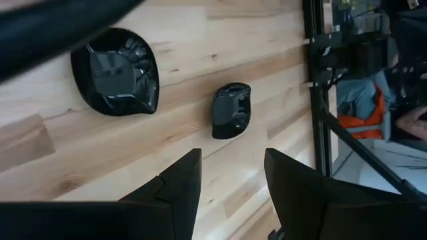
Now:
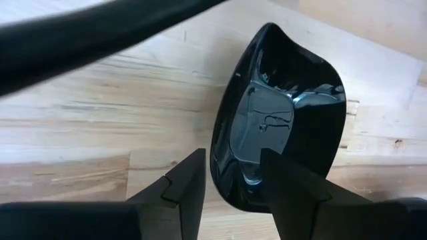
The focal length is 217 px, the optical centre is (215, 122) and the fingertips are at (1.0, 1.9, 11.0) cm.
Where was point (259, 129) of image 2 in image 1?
[110, 75]
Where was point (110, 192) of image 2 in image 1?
[38, 135]
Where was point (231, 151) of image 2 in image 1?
[94, 88]
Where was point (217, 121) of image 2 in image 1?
[78, 79]
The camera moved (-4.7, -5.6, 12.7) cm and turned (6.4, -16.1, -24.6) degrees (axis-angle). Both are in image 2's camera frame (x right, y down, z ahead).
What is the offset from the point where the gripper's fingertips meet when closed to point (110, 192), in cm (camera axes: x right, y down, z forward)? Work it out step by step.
In image 1: (38, 135)
Lens distortion: small
Without the rotation = (38, 135) rotated by (-6.4, 16.1, 24.6) degrees = (125, 103)
Disparity in y = 103 − 192 = -89 px
Pixels from centre = 103 − 122 = -19 px
Depth = (focal length × move down − pixels from centre × move ahead) / disparity = (217 × (-5.6) − (-19) × 12.7) / (-89) = (-1215.2 − (-241.3)) / (-89) = -973.9 / (-89) = 10.9 cm
Right of the camera = (x − centre x) × depth / focal length = (110 − 215) × 10.9 / 217 = -5.3 cm
Down from the camera = (y − centre y) × depth / focal length = (192 − 122) × 10.9 / 217 = 3.5 cm
Offset = (right, down, depth) − fingertips = (-5.3, 3.5, 10.9) − (1.0, 1.9, 11.0) = (-6.3, 1.6, -0.1) cm
Between the fingers? no
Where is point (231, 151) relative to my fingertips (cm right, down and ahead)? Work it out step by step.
In image 1: (94, 88)
Lens distortion: small
Without the rotation = (94, 88) rotated by (-6.4, 16.1, 24.6) degrees = (181, 84)
Disparity in y = 84 − 151 = -67 px
Pixels from centre = 84 − 122 = -38 px
Depth = (focal length × move down − pixels from centre × move ahead) / disparity = (217 × (-5.6) − (-38) × 12.7) / (-67) = (-1215.2 − (-482.6)) / (-67) = -732.6 / (-67) = 10.9 cm
Right of the camera = (x − centre x) × depth / focal length = (231 − 215) × 10.9 / 217 = 0.8 cm
Down from the camera = (y − centre y) × depth / focal length = (151 − 122) × 10.9 / 217 = 1.5 cm
Offset = (right, down, depth) − fingertips = (0.8, 1.5, 10.9) − (1.0, 1.9, 11.0) = (-0.2, -0.4, -0.1) cm
Between the fingers? yes
